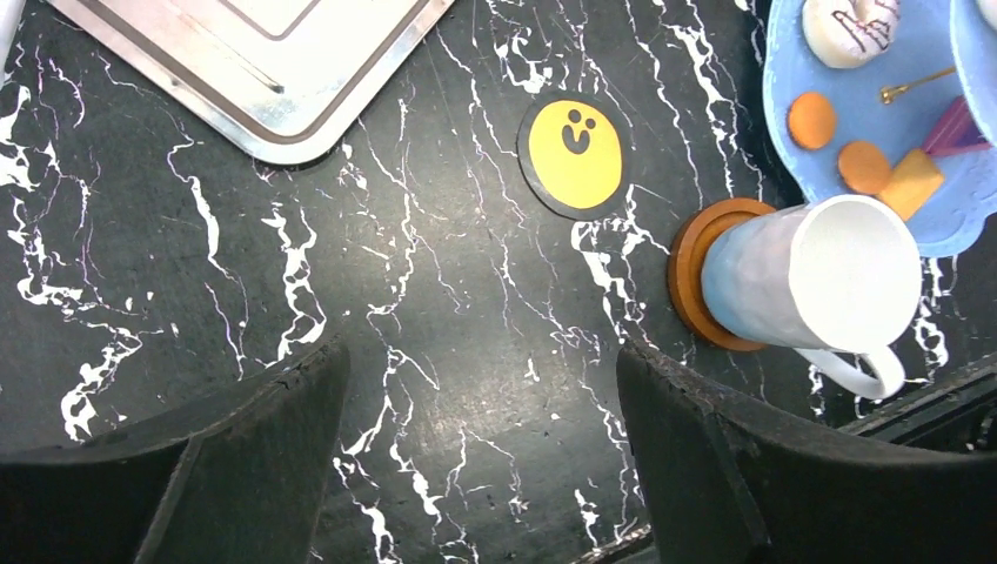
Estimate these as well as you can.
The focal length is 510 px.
How far is the brown saucer at (735, 210) from the end of the gripper fingers?
A. 23.8 inches B. 50.5 inches C. 107.4 inches D. 11.2 inches
D.
Relative to the TCP, is the white mug at (811, 270) off to the right?
A. Yes B. No
A.
how far is the white mug at (811, 270) in front of gripper along the direction its pointing
A. 4.3 inches B. 2.8 inches
A.
